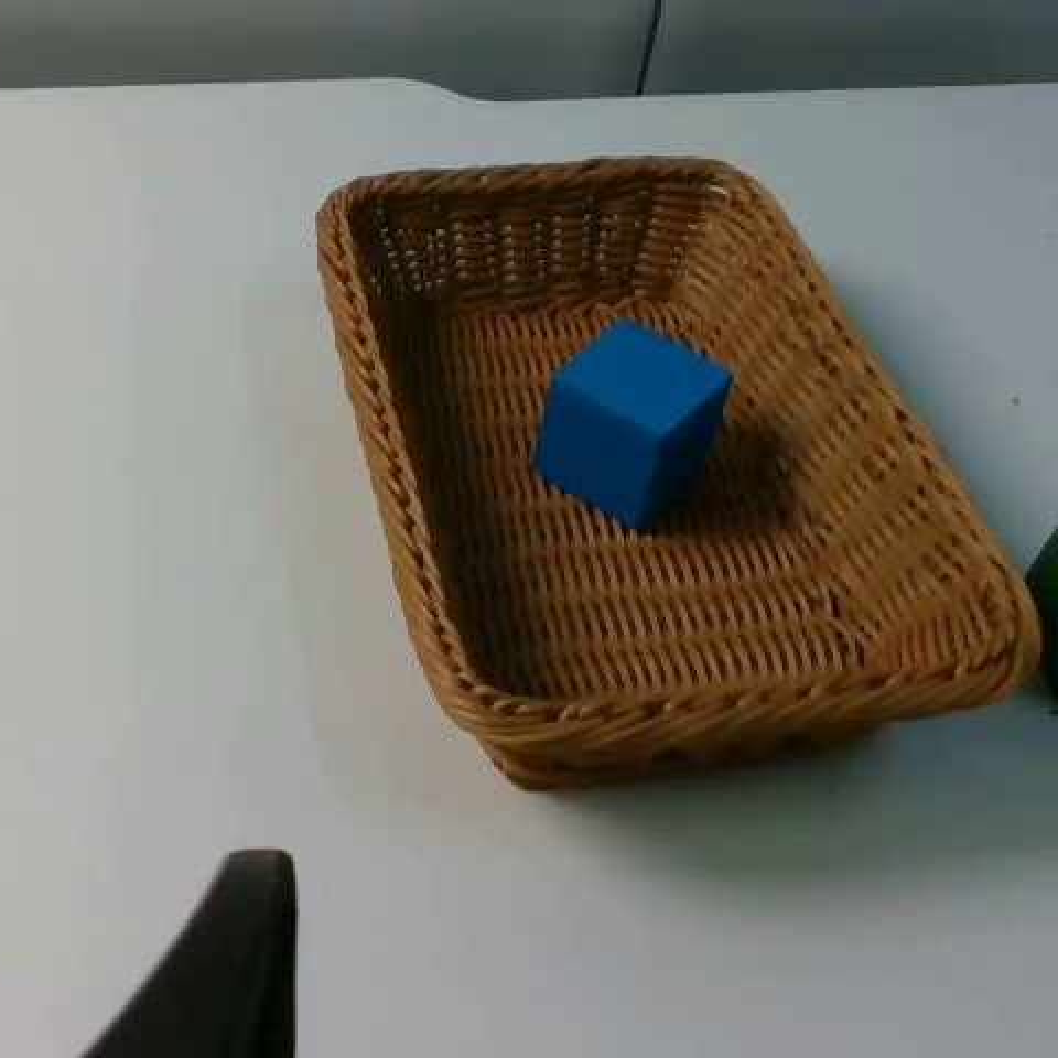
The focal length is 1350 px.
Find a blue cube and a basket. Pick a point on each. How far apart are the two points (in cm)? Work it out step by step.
Blue cube: at (633, 408), depth ~ 50.1 cm
Basket: at (825, 594), depth ~ 51.3 cm
Offset across the image ~ 10.1 cm
Depth offset = 51.3 - 50.1 = 1.2 cm
Distance = sqrt(offset across the image**2 + depth offset**2) = sqrt(10.1**2 + 1.2**2) = 10.2 cm
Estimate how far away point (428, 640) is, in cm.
42.4
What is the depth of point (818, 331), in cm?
53.7
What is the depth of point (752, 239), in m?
0.587
